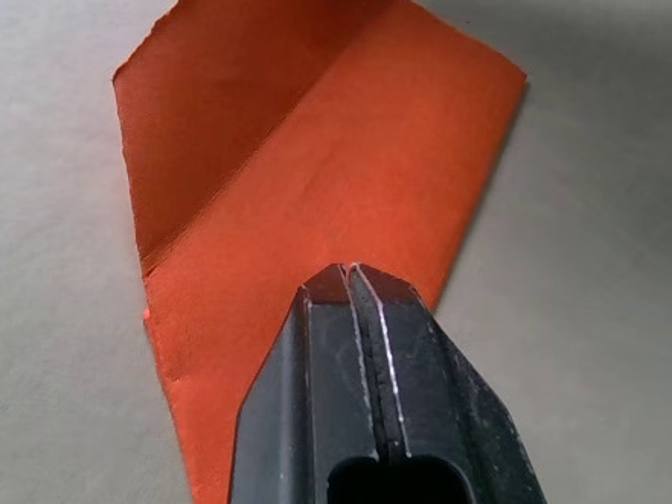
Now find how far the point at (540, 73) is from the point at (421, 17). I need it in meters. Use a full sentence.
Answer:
The distance from the point at (421, 17) to the point at (540, 73) is 0.034 m.
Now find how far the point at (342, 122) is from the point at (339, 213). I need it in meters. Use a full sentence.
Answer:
The distance from the point at (339, 213) to the point at (342, 122) is 0.024 m.
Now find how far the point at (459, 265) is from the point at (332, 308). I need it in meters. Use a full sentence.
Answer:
The distance from the point at (332, 308) to the point at (459, 265) is 0.043 m.
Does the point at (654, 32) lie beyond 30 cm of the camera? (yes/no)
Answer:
no
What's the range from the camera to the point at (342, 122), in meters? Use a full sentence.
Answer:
The z-distance from the camera to the point at (342, 122) is 0.126 m.
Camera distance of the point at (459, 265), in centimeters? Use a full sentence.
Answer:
The range from the camera to the point at (459, 265) is 11.6 cm.
